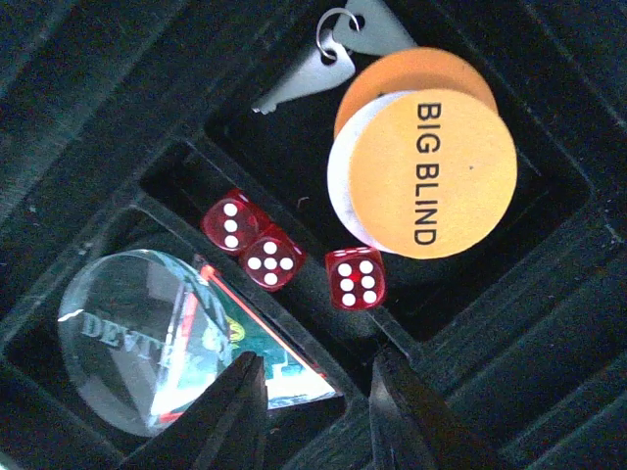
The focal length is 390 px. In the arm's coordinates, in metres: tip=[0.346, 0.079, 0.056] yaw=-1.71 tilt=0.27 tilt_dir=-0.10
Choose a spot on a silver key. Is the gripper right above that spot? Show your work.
Silver key: pixel (308, 77)
Where the gripper would land: (320, 308)
Error right in the image ≈ -0.005 m
Error up in the image ≈ 0.078 m
Image right, in the arm's axes = (cos(yaw), sin(yaw)) = (cos(-1.71), sin(-1.71)) = (-0.139, -0.990)
Image up, in the arm's axes = (-sin(yaw), cos(yaw)) = (0.990, -0.139)
Move = error right × image right + error up × image up = -0.005 × (-0.139, -0.990) + 0.078 × (0.990, -0.139) = (0.078, -0.006) m
Target = tip + move = (0.346, 0.079) + (0.078, -0.006) = (0.424, 0.073) m
Distance to move = √(0.078² + (-0.006)²) = 0.078 m
Lined up (within 0.02 m)? 0.078 ≥ 0.02, so no
